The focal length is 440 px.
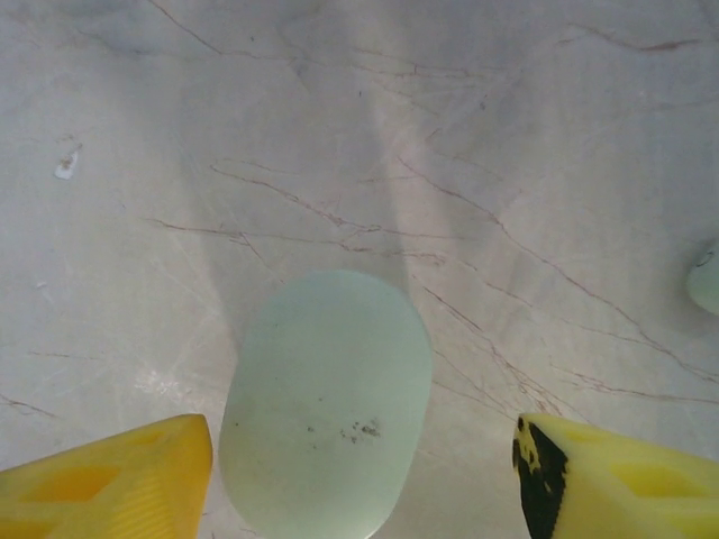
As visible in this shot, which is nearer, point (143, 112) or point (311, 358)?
point (311, 358)

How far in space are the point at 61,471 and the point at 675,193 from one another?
5.35 inches

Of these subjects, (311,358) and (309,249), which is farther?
(309,249)

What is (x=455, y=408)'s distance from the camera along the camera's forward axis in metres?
0.11

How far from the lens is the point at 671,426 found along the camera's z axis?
0.10m

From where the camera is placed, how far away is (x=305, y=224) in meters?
0.12

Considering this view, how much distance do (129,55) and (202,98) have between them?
0.085ft

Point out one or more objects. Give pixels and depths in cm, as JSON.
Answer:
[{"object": "pale green charging case", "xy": [326, 399], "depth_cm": 8.8}]

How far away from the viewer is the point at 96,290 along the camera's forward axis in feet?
0.41

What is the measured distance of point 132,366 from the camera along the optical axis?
0.398 feet

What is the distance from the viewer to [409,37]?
11.2cm

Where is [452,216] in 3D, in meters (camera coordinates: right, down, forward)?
(0.024, -0.014, 0.110)

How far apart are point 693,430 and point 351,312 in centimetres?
8.5

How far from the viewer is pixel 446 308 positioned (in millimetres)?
110

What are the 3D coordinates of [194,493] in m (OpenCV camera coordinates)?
(-0.031, 0.043, 0.085)

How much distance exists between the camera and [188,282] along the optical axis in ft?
0.39

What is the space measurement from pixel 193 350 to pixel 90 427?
0.04 m
